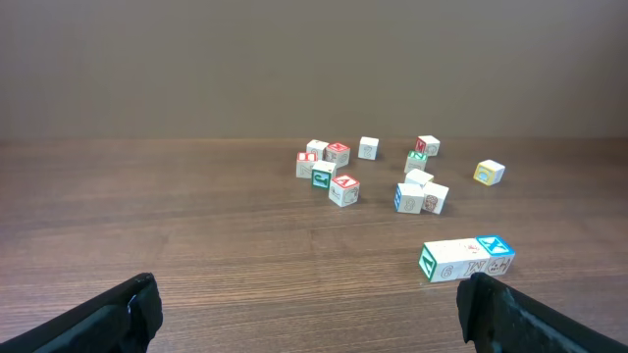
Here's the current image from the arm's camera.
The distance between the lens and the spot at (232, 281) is 30.7 cm.
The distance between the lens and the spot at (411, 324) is 27.9 cm.
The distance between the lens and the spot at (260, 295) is 29.5 cm.
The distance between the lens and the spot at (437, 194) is 41.8 cm.
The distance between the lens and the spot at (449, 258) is 31.3 cm.
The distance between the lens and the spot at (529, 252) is 37.6 cm.
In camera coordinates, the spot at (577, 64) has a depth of 64.9 cm.
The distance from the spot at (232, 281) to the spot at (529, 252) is 34.2 cm.
